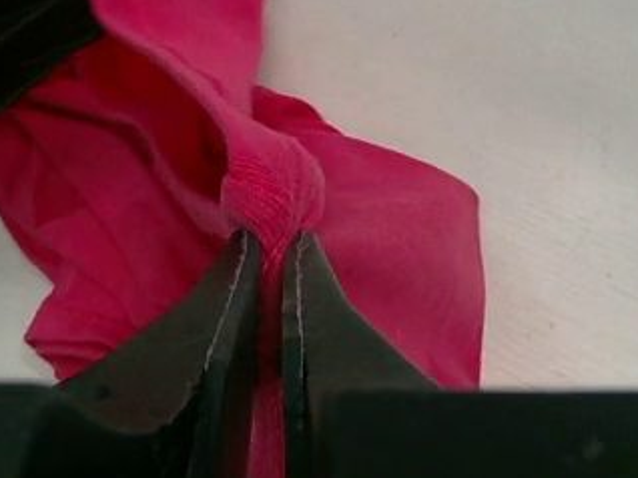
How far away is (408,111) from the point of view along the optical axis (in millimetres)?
381

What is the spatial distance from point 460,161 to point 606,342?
10.2cm

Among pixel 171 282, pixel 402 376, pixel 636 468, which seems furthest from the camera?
pixel 171 282

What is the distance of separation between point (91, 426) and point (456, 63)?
1.200 feet

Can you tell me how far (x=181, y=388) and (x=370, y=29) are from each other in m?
0.346

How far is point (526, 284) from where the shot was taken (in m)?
0.346

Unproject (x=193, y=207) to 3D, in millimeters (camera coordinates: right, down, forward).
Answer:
(-55, -14, 345)

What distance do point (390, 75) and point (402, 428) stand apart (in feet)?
1.204

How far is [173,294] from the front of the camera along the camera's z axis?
1.132 ft

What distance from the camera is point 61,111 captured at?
15.03 inches

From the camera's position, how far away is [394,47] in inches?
15.49

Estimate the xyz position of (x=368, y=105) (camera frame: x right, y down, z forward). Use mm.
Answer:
(24, -66, 385)

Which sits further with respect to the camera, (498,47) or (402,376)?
(498,47)

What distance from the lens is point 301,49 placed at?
402 mm

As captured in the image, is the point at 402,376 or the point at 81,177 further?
the point at 81,177

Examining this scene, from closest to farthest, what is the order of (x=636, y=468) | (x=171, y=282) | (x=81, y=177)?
(x=636, y=468) → (x=171, y=282) → (x=81, y=177)

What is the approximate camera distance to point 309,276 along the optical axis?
0.387 ft

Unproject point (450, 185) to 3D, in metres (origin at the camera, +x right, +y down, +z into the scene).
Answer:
(0.059, -0.024, 0.353)

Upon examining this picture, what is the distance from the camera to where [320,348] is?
0.091 m

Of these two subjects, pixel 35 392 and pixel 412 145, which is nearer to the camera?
pixel 35 392

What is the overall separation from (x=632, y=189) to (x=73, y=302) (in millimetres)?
256

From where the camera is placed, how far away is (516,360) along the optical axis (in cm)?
33.7
